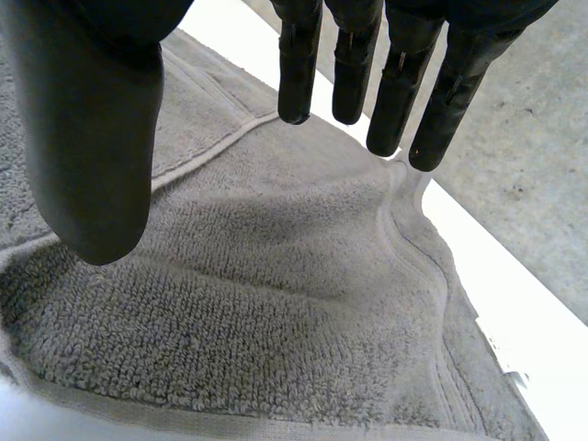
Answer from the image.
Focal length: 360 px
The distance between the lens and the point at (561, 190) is 517mm.
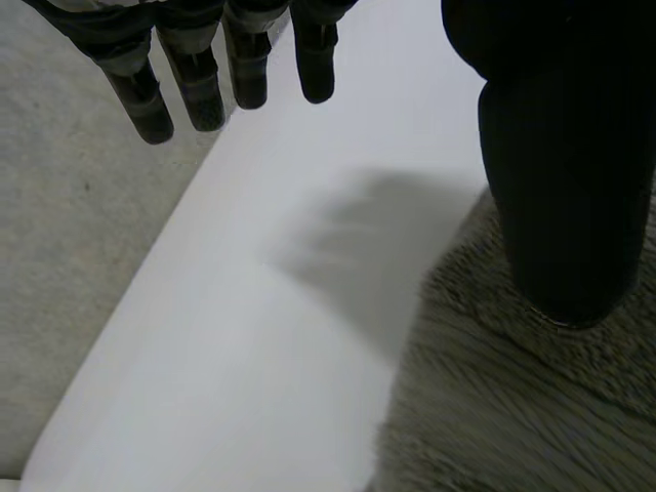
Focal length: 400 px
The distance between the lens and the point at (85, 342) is 510mm.
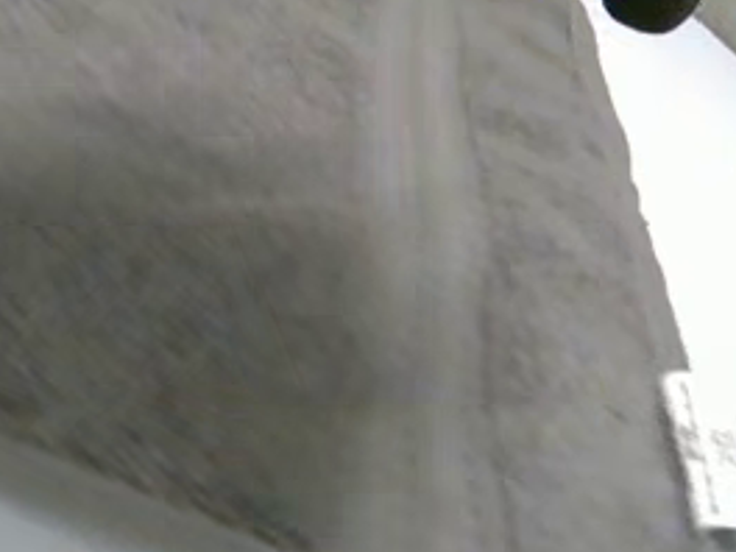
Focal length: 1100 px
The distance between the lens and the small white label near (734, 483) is 274mm.
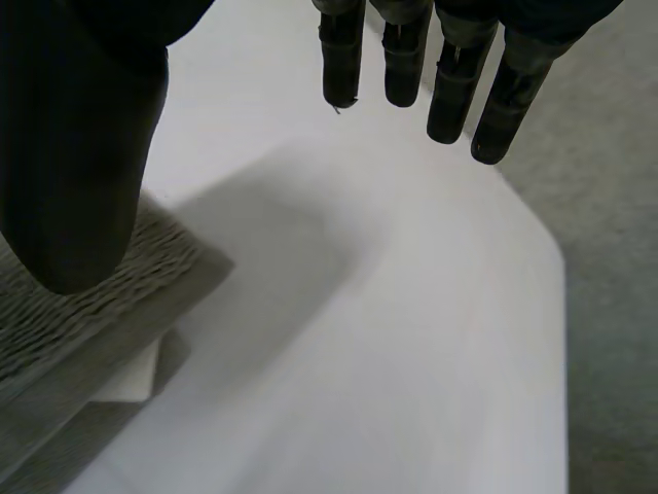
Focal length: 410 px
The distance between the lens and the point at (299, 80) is 345mm.
